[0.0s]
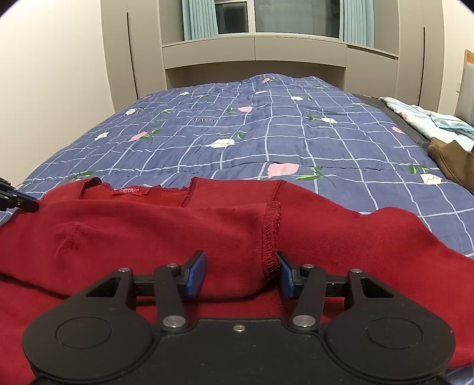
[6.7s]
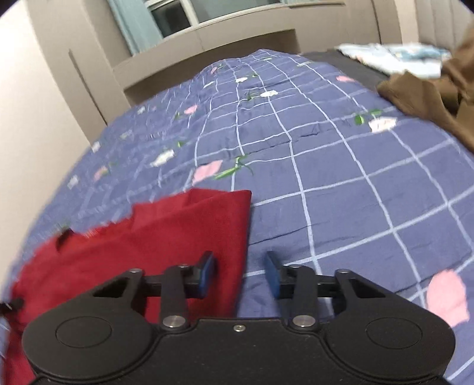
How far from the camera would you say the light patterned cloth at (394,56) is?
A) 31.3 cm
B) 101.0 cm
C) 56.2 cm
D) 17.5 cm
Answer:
C
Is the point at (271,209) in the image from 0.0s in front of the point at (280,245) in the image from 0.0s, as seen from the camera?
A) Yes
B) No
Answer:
B
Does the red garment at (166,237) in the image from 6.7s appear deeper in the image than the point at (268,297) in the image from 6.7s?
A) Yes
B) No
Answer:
A
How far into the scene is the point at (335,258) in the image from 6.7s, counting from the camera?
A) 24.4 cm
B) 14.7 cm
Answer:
B
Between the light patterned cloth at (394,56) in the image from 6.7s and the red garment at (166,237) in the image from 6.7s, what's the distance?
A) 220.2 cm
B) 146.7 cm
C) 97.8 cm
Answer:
C
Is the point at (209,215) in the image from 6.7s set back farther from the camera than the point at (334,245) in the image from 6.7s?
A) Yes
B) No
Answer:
A
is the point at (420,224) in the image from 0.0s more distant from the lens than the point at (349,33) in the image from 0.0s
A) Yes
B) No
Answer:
B
